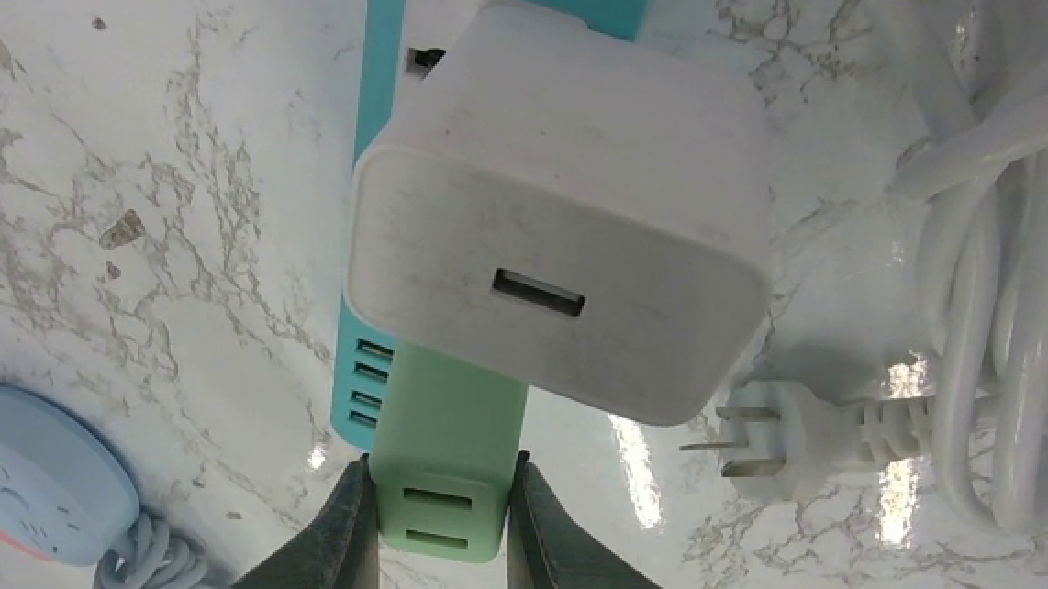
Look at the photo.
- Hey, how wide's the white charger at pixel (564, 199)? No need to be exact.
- Maybe 48 millimetres.
